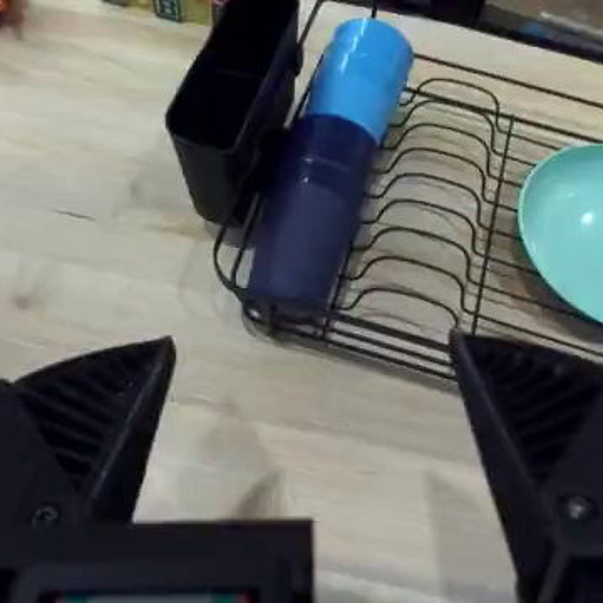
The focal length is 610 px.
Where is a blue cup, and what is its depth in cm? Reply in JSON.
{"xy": [360, 76], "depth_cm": 47.6}
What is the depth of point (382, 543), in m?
0.413
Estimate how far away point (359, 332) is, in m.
0.479
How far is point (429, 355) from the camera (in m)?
0.468
